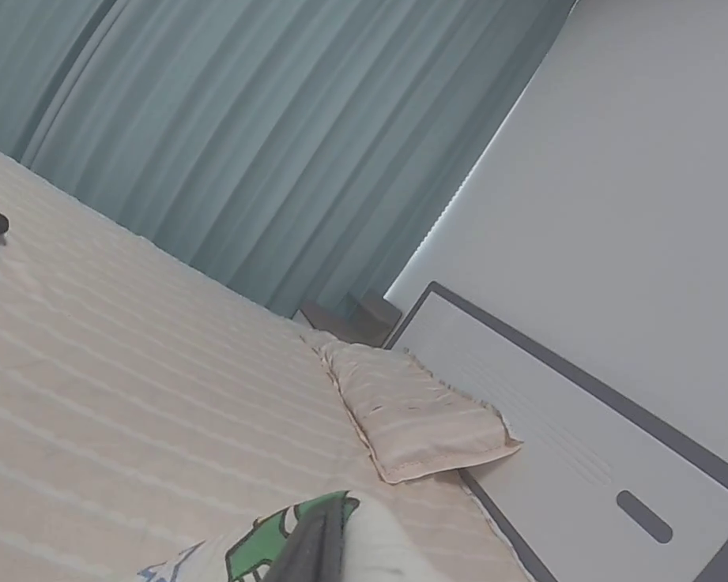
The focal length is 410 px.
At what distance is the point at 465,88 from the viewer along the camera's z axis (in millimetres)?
1864

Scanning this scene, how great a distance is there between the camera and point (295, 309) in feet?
6.400

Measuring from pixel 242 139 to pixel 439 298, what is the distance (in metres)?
1.056

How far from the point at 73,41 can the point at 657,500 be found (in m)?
2.306

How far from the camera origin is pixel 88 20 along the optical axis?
122.0cm

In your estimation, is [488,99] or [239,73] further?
[488,99]

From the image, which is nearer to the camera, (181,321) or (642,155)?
(181,321)

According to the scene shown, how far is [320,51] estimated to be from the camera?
1593 mm

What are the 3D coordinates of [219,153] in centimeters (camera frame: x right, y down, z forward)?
(-60.0, -57.6, 159.6)

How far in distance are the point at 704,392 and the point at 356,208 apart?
1535mm

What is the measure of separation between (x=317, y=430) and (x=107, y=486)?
20.70 inches

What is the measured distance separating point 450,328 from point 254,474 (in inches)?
41.65

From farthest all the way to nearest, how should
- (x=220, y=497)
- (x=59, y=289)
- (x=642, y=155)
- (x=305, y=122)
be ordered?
(x=305, y=122), (x=642, y=155), (x=59, y=289), (x=220, y=497)

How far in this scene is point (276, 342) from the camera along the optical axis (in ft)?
4.100

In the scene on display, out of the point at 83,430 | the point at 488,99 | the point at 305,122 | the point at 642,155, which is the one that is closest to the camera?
the point at 83,430

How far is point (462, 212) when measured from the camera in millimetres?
1900

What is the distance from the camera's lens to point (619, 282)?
1042mm

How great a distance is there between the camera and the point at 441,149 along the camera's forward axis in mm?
1938

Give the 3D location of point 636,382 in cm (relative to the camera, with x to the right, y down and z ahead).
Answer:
(65.4, 21.7, 86.4)

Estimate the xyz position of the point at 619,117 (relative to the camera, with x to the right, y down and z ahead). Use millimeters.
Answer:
(964, -651, 1328)

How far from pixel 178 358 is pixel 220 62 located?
1.297 m

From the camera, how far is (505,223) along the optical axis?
5.240 ft

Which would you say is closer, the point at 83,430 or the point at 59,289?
the point at 83,430
